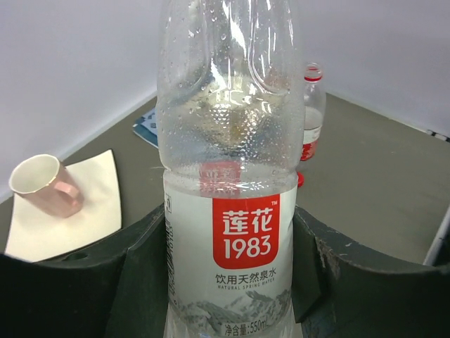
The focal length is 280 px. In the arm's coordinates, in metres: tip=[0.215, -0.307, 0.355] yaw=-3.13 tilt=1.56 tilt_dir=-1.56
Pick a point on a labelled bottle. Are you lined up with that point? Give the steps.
Labelled bottle: pixel (230, 89)
Where the gripper would land if it went straight down: (230, 204)
Offset right in the picture ≈ 0.006 m
Offset up in the picture ≈ -0.010 m (measured parallel to the ground, though from here the point appears above the landing spot)
Picture right, in the arm's axes = (cos(yaw), sin(yaw)) = (cos(-3.13), sin(-3.13)) = (-1.000, -0.012)
Picture up, in the arm's axes = (-sin(yaw), cos(yaw)) = (0.012, -1.000)
Move = offset right · picture right + offset up · picture up = 0.006 · (-1.000, -0.012) + (-0.010) · (0.012, -1.000) = (-0.006, 0.010) m
New position = tip + move = (0.215, -0.307) + (-0.006, 0.010) = (0.209, -0.297) m
Length of the move = √((-0.006)² + 0.010²) = 0.012 m
Lined up (within 0.02 m)? 0.012 < 0.02, so yes
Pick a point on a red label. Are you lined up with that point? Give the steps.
Red label: pixel (246, 223)
Where the gripper would land if it went straight down: (230, 204)
Offset right in the picture ≈ 0.010 m
Offset up in the picture ≈ -0.040 m
Picture right, in the arm's axes = (cos(yaw), sin(yaw)) = (cos(-3.13), sin(-3.13)) = (-1.000, -0.012)
Picture up, in the arm's axes = (-sin(yaw), cos(yaw)) = (0.012, -1.000)
Move = offset right · picture right + offset up · picture up = 0.010 · (-1.000, -0.012) + (-0.040) · (0.012, -1.000) = (-0.010, 0.040) m
New position = tip + move = (0.215, -0.307) + (-0.010, 0.040) = (0.205, -0.267) m
Length of the move = √((-0.010)² + 0.040²) = 0.041 m
Lined up (within 0.02 m)? 0.041 ≥ 0.02, so no
